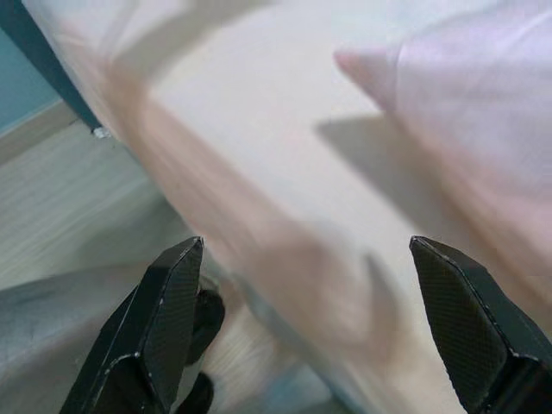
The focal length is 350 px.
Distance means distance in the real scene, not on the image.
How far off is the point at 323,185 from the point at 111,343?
152 millimetres

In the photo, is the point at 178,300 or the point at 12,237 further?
the point at 12,237

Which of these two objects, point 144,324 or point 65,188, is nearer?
point 144,324

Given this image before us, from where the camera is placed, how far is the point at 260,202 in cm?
22.9

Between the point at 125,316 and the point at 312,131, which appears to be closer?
the point at 125,316

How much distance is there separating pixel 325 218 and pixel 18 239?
0.943m

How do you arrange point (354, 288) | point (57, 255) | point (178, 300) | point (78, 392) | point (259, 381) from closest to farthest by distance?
point (78, 392) → point (178, 300) → point (354, 288) → point (259, 381) → point (57, 255)

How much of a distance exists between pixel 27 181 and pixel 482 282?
3.480 feet

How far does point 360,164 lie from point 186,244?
127 mm

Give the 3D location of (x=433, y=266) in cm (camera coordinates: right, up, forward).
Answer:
(4.4, -1.8, 9.8)

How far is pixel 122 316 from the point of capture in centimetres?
7.4

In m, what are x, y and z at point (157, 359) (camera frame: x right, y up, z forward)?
(-0.025, -0.033, 0.073)

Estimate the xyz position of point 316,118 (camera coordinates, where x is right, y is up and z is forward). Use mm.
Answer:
(27, 57, 236)

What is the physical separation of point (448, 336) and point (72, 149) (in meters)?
1.010

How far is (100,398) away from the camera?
6.1 cm

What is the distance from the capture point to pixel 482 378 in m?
0.073

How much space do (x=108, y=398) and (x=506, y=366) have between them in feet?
0.242

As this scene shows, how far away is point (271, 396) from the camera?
0.587 m

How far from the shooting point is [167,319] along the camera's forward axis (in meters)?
0.079

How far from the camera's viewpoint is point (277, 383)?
0.596 metres

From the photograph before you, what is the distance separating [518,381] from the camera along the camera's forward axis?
0.216 ft

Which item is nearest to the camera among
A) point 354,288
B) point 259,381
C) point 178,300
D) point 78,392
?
point 78,392

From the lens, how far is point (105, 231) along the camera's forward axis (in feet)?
2.775
